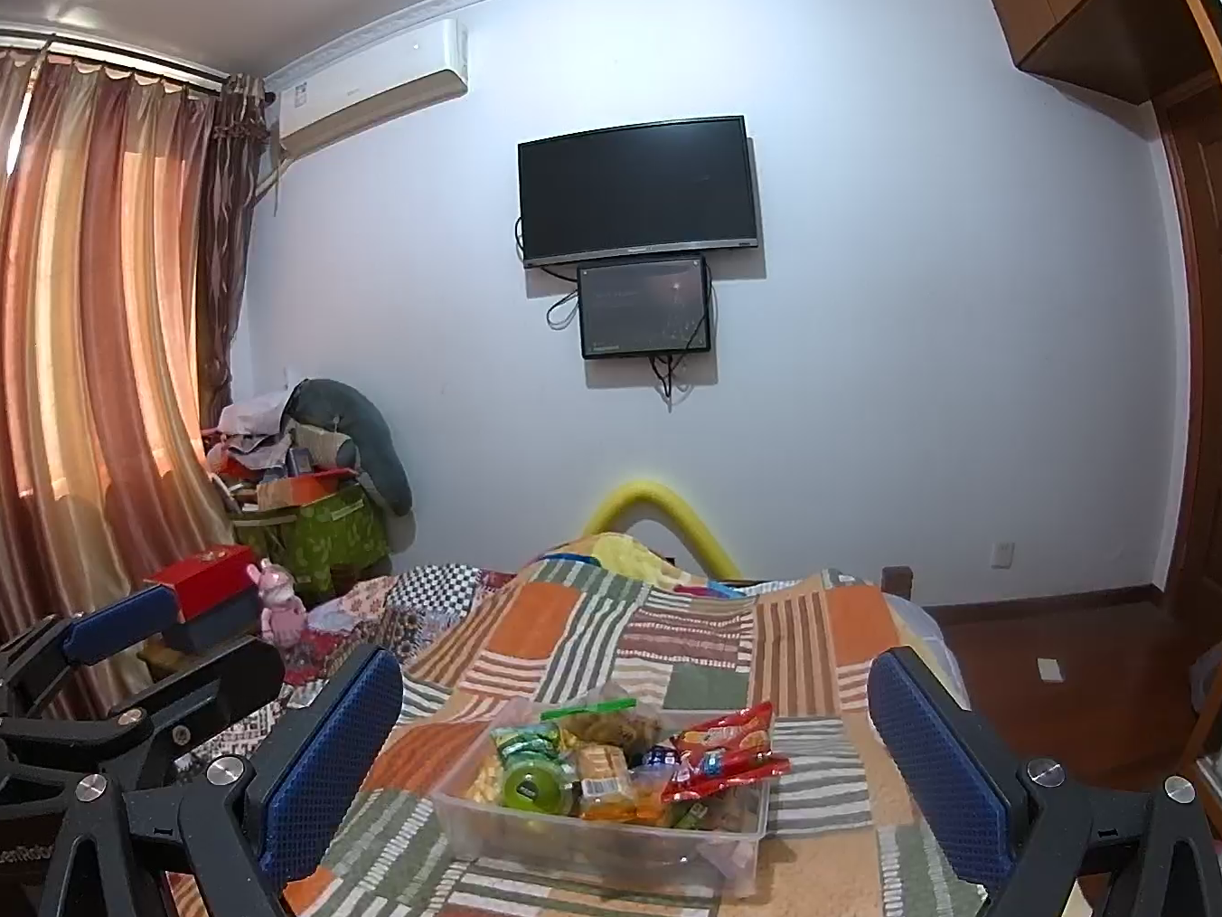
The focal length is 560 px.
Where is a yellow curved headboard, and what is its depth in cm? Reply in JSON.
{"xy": [648, 499], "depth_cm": 180.6}
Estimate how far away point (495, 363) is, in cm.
180.0
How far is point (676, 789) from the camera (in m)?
0.358
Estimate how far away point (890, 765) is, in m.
0.435
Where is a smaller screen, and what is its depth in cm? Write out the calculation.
Location: (643, 306)
Edge pixels: (577, 311), (711, 307)
Size in pixels = √((711 − 577)² + (311 − 307)²) = 134 px
Physical size ≈ 40.3 cm
Depth = focal length × physical size / size in pixels = 560 × 40.3 / 134 = 168.4 cm
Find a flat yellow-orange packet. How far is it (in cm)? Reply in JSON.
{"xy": [604, 771], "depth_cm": 37.4}
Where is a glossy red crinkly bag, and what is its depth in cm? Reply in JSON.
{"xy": [726, 739], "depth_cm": 40.3}
